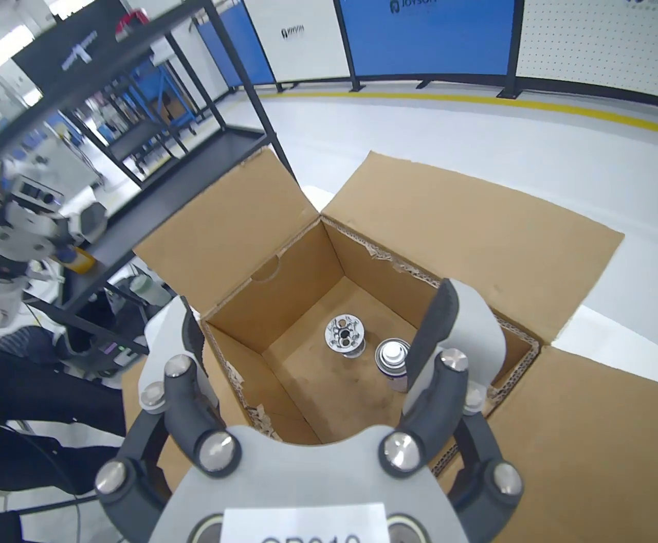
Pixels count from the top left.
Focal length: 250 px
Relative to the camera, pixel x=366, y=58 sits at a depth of 210.2 cm.
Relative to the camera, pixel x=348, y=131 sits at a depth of 197.0 cm.
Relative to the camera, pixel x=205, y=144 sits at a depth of 88.5 cm.
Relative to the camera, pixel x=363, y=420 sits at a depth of 33.7 cm.
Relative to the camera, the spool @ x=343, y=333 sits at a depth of 37.3 cm.
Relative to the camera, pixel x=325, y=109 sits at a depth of 234.9 cm.
